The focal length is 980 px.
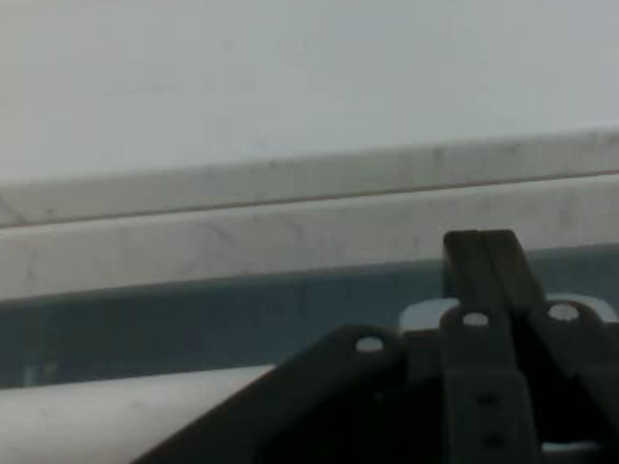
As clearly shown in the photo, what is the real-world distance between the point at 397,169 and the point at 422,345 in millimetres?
61

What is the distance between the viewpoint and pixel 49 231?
0.708 ft

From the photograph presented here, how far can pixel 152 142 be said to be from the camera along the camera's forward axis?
20.9cm

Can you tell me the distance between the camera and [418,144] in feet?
0.657

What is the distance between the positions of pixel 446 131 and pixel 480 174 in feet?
0.039

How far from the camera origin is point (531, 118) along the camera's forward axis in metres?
0.200

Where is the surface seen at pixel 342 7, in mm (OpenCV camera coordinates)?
(7, -52, 224)

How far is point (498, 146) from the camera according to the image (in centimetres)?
19.9

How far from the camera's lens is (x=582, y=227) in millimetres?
215

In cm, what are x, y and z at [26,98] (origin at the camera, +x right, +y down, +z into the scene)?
(-6.3, -3.0, 22.0)

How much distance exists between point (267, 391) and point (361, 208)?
0.084 metres

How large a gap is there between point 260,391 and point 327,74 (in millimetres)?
99

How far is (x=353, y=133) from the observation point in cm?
20.4

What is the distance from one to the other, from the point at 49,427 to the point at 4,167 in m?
0.055

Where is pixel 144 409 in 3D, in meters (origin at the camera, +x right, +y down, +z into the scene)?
(-0.032, 0.035, 0.198)

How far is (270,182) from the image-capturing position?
0.678 ft

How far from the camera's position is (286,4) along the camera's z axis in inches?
8.93
